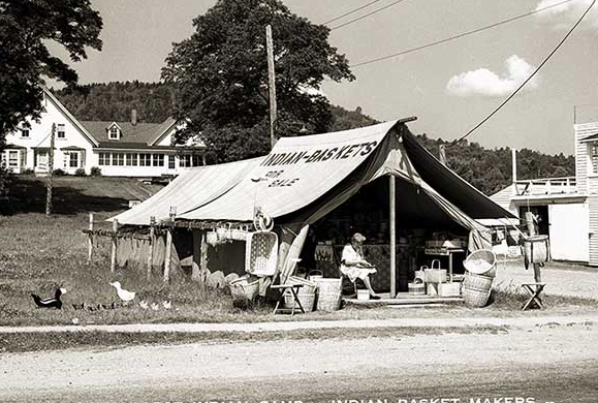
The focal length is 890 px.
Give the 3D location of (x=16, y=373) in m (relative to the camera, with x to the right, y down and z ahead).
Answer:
(-3.07, 1.87, 9.84)

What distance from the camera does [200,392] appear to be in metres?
8.81

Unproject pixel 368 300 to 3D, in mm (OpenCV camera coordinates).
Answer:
(1322, 1883, 17015)

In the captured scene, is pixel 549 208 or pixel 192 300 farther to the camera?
pixel 549 208

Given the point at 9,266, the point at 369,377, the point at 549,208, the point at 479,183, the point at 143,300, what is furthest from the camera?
the point at 479,183

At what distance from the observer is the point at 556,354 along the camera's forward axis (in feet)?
37.2

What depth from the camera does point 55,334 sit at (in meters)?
12.2

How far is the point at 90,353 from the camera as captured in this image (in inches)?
441

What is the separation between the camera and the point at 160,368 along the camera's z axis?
400 inches

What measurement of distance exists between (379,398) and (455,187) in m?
10.2

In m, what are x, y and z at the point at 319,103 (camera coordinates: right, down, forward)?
(1.23, -5.79, 52.81)

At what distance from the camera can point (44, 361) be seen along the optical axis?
1064cm

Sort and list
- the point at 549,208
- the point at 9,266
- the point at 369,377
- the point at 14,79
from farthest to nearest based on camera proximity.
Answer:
the point at 14,79 → the point at 549,208 → the point at 9,266 → the point at 369,377

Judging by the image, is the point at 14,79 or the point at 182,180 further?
the point at 14,79

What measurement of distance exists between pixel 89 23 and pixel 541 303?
126 ft

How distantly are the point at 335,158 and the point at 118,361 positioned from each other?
8440 millimetres

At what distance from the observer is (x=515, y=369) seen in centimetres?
1022

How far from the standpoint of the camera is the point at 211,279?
1918 cm

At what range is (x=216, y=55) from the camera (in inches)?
2082

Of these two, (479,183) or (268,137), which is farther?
(479,183)

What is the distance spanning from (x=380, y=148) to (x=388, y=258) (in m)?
2.76

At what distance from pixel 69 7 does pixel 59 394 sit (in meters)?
43.0

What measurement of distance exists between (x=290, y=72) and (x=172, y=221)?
1257 inches
